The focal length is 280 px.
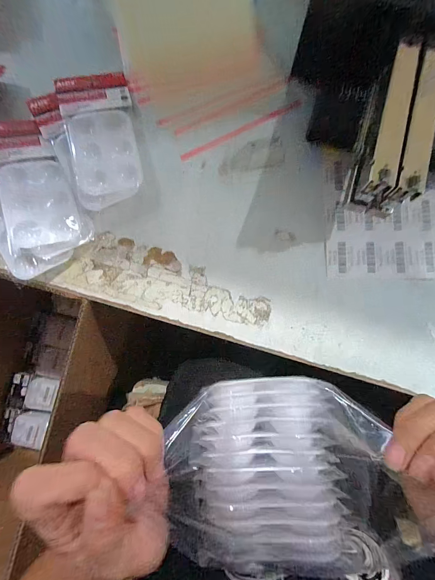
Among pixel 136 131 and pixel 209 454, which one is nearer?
pixel 209 454

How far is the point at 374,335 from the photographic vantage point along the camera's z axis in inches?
14.76

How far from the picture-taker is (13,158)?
1.230ft

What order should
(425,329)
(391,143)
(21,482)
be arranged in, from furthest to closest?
(425,329)
(391,143)
(21,482)

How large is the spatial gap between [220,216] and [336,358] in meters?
0.253

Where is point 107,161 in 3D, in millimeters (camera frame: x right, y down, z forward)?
(-152, -178, 381)

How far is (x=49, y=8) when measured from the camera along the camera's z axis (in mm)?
452

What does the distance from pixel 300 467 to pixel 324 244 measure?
286mm

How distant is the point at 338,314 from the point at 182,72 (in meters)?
0.436

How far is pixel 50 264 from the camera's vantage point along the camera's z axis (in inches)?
14.75

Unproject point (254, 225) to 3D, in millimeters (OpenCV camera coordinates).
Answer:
(53, -91, 392)

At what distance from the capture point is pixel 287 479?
0.622 ft

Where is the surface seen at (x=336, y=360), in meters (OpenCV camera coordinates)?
(0.161, 0.095, 0.373)

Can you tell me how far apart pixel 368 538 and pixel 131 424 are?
0.200m

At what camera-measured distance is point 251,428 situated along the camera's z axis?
20.5cm

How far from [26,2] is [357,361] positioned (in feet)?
2.460

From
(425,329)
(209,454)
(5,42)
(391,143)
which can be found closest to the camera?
(209,454)

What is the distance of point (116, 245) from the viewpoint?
0.395m

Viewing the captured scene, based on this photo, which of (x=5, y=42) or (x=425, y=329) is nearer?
(x=425, y=329)

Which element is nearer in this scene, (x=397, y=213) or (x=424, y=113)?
(x=424, y=113)

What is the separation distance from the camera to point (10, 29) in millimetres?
453

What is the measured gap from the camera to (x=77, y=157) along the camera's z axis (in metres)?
0.379

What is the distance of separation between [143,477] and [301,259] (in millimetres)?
321
